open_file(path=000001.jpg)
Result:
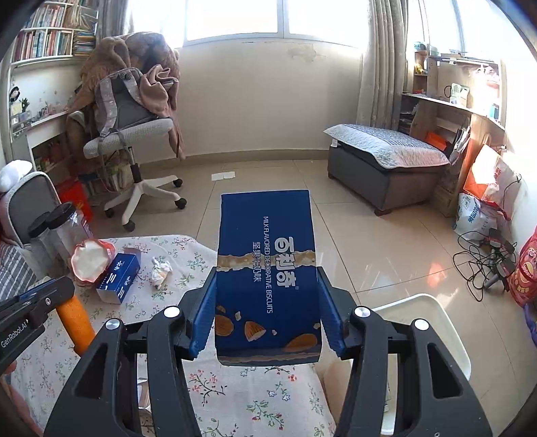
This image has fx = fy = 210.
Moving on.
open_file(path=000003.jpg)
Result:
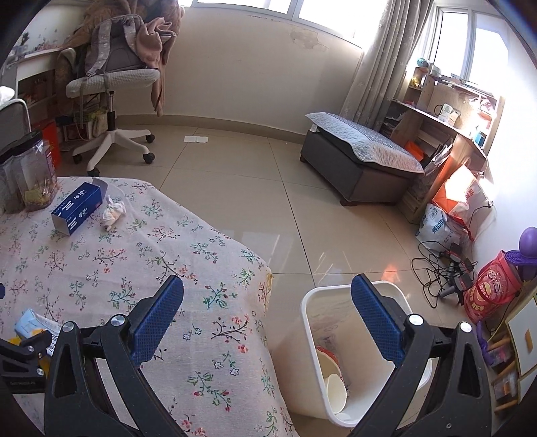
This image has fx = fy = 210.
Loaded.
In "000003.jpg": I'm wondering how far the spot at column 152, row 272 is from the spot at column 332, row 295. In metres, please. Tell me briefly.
0.271 metres or so.
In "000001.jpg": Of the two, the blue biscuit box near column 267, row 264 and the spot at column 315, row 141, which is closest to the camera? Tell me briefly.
I'd say the blue biscuit box near column 267, row 264.
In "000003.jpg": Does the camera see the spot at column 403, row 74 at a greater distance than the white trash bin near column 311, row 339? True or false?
True
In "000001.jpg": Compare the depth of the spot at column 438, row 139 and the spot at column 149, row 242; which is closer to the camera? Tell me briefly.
Should be the spot at column 149, row 242.
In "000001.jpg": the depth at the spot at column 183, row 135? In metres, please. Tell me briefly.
The spot at column 183, row 135 sits about 1.566 metres away.
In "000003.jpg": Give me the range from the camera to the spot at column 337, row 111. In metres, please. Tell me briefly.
Somewhere near 1.553 metres.
